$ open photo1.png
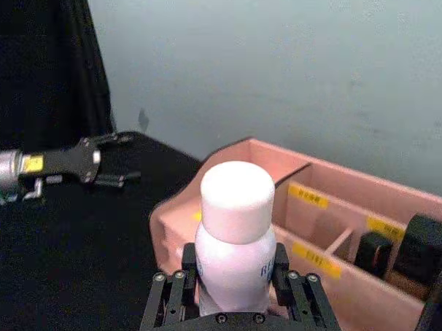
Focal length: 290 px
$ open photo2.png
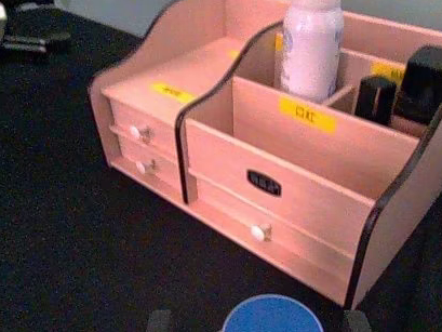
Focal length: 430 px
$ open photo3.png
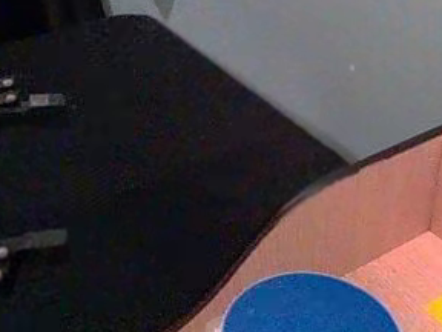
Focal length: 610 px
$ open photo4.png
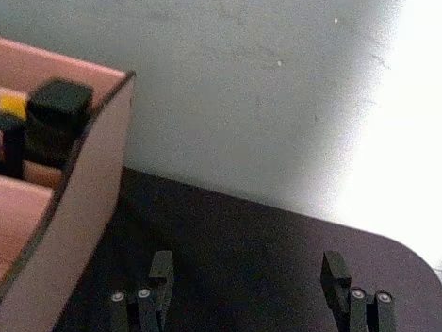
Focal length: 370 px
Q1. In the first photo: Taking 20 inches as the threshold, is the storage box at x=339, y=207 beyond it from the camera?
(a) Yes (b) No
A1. (b)

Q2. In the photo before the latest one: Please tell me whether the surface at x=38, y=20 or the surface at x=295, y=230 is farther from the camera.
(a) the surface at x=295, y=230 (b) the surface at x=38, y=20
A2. (b)

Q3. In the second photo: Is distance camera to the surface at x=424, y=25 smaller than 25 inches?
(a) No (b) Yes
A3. (b)

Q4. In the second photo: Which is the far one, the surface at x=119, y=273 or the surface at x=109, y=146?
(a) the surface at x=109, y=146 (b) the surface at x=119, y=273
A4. (a)

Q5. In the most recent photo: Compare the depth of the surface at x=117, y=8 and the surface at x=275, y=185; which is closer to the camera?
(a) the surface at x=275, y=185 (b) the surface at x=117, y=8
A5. (b)

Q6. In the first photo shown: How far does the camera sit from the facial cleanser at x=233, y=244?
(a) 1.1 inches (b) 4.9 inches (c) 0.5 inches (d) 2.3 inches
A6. (b)

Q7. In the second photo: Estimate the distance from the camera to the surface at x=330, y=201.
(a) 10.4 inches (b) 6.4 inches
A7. (a)

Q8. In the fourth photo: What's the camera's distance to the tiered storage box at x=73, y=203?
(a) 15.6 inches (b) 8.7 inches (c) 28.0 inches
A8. (b)

